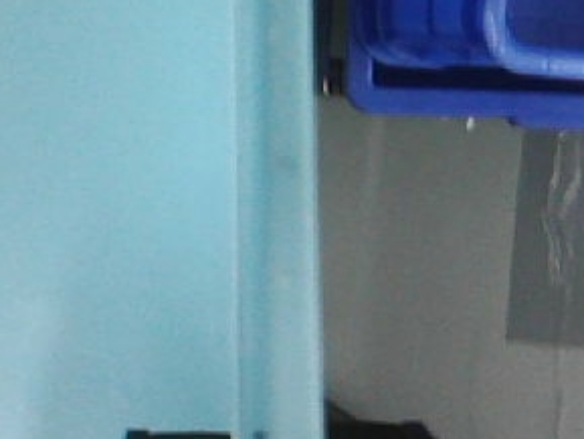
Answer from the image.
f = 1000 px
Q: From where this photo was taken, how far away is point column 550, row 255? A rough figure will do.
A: About 988 mm.
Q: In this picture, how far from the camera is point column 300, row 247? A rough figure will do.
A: About 122 mm.
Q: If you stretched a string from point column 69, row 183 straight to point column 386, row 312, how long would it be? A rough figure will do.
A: About 839 mm.
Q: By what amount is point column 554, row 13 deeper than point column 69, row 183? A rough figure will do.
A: About 894 mm.
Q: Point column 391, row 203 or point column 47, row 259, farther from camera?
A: Point column 391, row 203.
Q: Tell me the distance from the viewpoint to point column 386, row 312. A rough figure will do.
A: About 1009 mm.
